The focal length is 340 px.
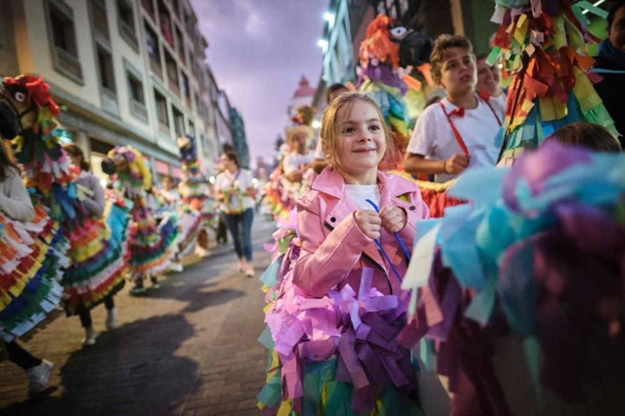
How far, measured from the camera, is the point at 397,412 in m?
1.04

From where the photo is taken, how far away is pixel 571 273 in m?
0.49

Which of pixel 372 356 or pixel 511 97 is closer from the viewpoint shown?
pixel 372 356

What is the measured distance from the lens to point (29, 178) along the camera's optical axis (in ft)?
9.61

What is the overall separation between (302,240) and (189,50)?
27673 mm

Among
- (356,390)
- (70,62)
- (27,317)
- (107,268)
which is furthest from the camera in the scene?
(70,62)

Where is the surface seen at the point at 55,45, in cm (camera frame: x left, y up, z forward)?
(586, 370, 778)

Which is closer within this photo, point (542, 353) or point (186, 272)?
point (542, 353)

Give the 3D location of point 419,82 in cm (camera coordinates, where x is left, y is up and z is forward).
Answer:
(-130, 153, 414)

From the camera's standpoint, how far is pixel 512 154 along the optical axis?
1.68m

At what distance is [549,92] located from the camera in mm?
1654

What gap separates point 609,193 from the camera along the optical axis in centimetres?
47

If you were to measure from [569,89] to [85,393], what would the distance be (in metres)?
3.36

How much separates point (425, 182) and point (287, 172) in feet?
10.6

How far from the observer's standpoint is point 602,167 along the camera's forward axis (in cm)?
48

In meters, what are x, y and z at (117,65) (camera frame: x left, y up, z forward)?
(6.37, 4.67, 11.15)

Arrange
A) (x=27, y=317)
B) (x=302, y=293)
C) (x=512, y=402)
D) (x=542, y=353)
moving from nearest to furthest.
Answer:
1. (x=542, y=353)
2. (x=512, y=402)
3. (x=302, y=293)
4. (x=27, y=317)

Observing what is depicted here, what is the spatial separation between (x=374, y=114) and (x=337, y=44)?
22205 millimetres

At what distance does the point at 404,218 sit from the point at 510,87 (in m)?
1.19

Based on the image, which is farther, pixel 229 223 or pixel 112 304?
pixel 229 223

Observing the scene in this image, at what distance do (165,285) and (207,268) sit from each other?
1132mm

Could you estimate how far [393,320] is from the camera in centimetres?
113

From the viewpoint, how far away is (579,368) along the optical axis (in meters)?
0.52
